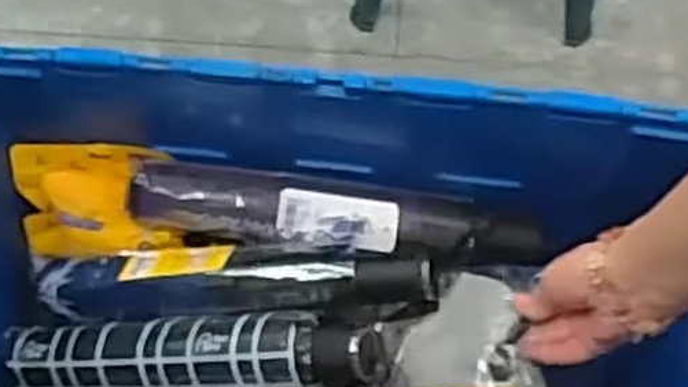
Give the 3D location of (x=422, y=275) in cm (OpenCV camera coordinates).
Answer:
(5.7, 6.0, 73.1)

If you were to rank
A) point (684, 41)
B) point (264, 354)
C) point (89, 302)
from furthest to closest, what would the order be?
1. point (684, 41)
2. point (89, 302)
3. point (264, 354)

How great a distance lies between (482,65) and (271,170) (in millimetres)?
832

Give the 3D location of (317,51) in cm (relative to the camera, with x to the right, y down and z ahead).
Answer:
(-4.1, -21.8, 154.2)

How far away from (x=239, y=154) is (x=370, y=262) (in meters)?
0.148

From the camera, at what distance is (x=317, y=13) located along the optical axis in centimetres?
155.3

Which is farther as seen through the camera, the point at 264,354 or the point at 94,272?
the point at 94,272

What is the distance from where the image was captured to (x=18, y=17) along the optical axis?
155.2 cm

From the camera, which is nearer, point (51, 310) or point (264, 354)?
point (264, 354)

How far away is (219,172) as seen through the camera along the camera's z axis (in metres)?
0.791

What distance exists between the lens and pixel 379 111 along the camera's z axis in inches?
31.38

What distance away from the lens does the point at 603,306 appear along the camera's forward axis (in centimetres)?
61.2

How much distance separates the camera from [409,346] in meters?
0.736

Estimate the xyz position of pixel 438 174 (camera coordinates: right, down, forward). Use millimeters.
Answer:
(75, -15, 797)

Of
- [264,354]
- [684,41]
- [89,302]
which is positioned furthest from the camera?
[684,41]

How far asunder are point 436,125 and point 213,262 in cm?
20.6

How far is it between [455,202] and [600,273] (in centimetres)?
20.6

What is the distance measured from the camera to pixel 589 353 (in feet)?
2.167

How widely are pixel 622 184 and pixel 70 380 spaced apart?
1.521 feet

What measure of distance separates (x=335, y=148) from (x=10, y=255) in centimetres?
29.1

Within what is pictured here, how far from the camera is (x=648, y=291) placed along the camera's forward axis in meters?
0.583

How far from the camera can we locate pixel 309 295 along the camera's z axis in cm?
74.3
